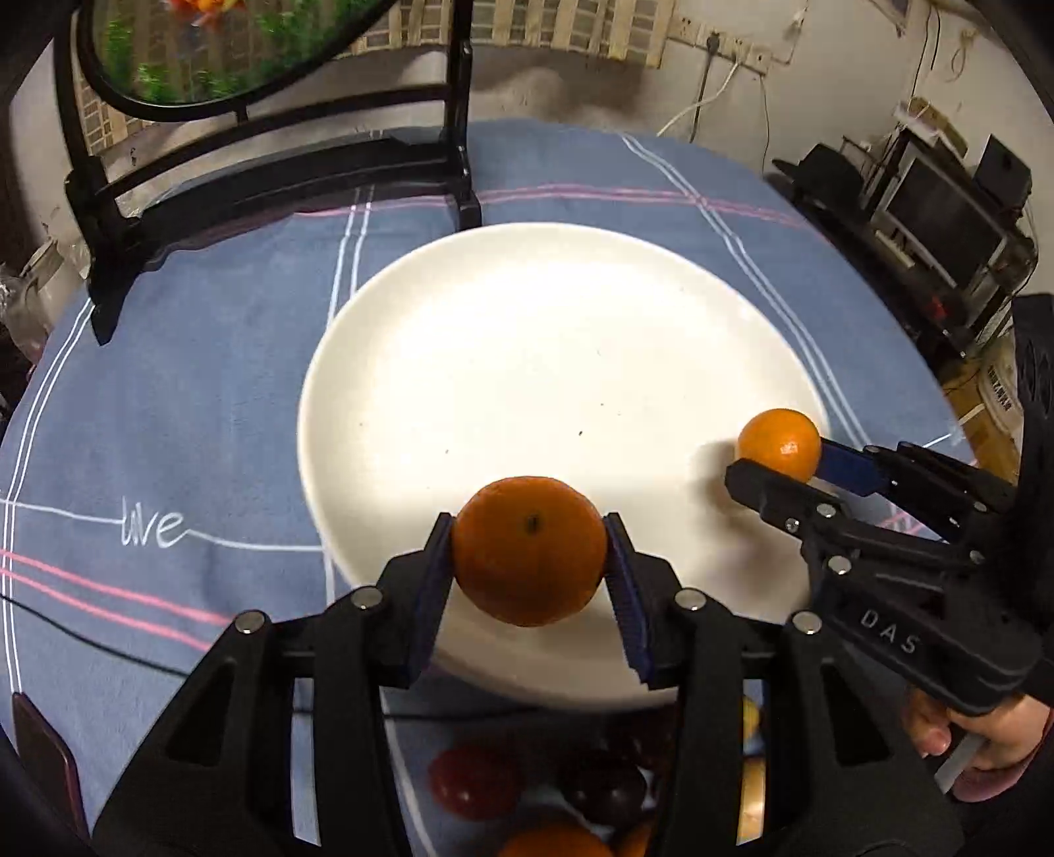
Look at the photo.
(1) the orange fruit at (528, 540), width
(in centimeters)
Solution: 4.1 centimeters
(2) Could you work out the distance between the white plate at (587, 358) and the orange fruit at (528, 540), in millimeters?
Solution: 135 millimeters
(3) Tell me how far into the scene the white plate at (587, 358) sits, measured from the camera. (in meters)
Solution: 0.213 meters
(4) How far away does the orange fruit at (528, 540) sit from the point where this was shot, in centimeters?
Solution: 9.8 centimeters
